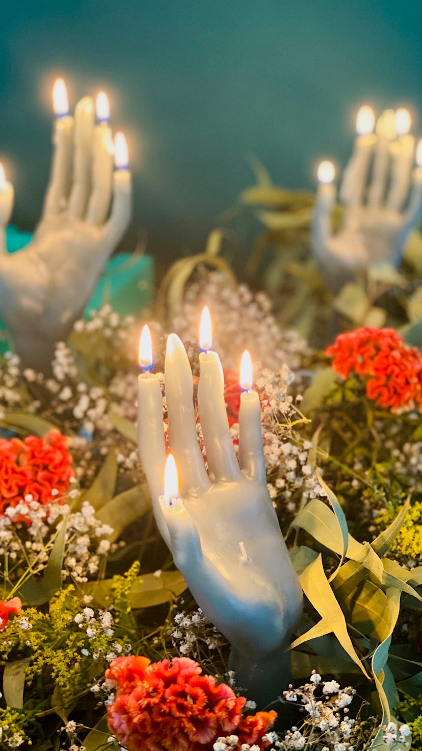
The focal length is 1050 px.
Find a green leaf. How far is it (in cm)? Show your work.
Location: (384, 656)
Opposite edges: (376, 746), (391, 589)
Apparent size = sqrt((391 - 376)^2 + (746 - 589)^2) = 158 px
Physical size: about 8.1 cm
Distance from the camera = focal length * physical size / apparent size = 1050 * 8.1 / 158 = 53.8 cm
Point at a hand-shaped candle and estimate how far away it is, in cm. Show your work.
Location: (222, 517)
Opposite edges: (168, 337), (273, 698)
Apparent size = sqrt((273 - 168)^2 + (698 - 337)^2) = 376 px
Physical size: about 20.0 cm
Distance from the camera = focal length * physical size / apparent size = 1050 * 20.0 / 376 = 55.9 cm
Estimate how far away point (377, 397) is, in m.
0.738
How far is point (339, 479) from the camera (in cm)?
71.6
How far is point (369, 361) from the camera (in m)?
0.739
